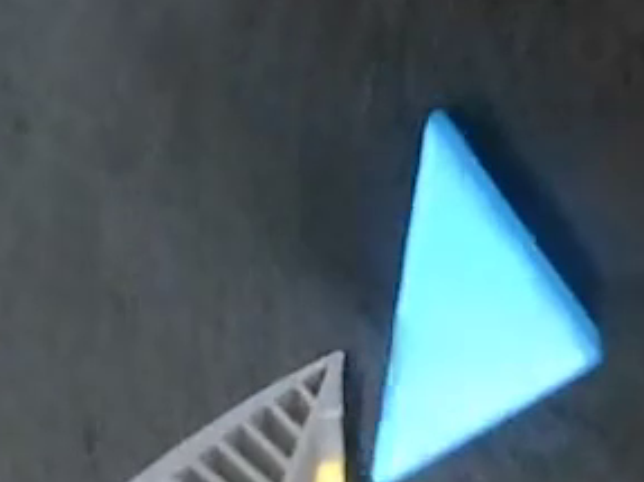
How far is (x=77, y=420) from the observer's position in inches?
5.50

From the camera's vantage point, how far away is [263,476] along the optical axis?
10.8cm

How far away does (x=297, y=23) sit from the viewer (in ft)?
0.379

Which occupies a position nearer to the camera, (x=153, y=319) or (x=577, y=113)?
(x=577, y=113)

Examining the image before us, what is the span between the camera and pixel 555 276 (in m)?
0.111

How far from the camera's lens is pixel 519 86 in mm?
112

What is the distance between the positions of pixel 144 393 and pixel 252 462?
31mm

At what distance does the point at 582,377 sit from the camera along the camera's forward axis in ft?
0.397

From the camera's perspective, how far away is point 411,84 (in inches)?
4.51

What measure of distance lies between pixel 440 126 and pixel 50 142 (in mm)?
49

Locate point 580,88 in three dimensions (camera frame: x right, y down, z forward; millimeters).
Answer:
(28, -17, 110)

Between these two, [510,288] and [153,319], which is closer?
[510,288]

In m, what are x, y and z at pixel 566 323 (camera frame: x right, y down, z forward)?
(0.027, 0.009, 0.109)

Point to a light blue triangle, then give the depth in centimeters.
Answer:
(474,308), 11.1 centimeters

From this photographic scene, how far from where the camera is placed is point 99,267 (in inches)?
5.17

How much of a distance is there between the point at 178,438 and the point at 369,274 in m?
0.036

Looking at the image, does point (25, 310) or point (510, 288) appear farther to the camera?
point (25, 310)
